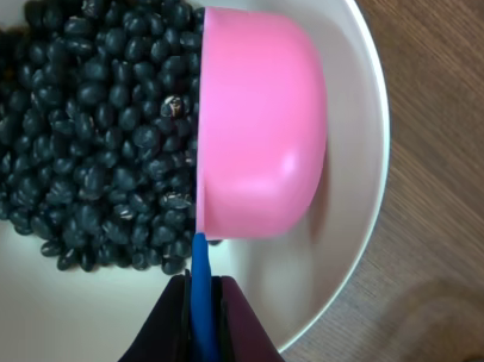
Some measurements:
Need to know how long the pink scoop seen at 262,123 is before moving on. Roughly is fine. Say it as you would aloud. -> Three inches.
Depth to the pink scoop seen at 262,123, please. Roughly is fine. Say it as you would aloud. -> Four inches.
